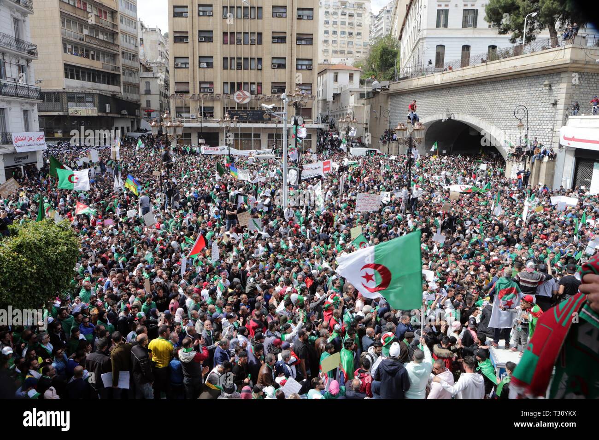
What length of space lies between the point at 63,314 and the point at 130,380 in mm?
2322

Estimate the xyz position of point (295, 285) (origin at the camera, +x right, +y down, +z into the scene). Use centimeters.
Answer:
(-9, 142, 1006)

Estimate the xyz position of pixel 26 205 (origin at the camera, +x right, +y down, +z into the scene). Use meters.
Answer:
(-9.96, -0.53, 16.83)

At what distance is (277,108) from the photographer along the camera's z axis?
54281 millimetres

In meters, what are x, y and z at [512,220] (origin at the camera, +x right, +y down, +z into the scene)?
(7.15, 0.02, 15.53)

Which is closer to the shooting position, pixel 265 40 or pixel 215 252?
pixel 215 252

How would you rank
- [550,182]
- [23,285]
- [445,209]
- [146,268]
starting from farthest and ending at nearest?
[550,182], [445,209], [146,268], [23,285]

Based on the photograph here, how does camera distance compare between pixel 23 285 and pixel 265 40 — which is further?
pixel 265 40

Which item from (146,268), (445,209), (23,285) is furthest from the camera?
(445,209)

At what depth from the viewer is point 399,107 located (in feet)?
157

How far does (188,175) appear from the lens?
25250mm

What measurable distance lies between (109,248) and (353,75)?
2556 inches

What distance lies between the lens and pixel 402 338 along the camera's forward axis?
7.03 meters

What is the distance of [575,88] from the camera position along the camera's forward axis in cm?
2466

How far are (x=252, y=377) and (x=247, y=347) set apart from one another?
44cm

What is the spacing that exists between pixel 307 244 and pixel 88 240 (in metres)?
6.20

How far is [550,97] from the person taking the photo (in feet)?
84.9

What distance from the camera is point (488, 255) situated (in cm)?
1187

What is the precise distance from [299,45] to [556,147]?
114 feet

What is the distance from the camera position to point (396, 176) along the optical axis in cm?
2544

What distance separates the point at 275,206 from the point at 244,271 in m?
8.28

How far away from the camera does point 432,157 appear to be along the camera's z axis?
34188 millimetres

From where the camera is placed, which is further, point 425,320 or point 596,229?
point 596,229
